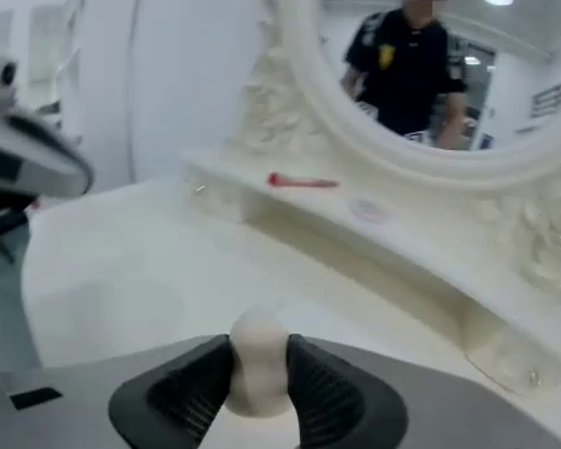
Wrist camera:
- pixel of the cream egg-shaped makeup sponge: column 257, row 366
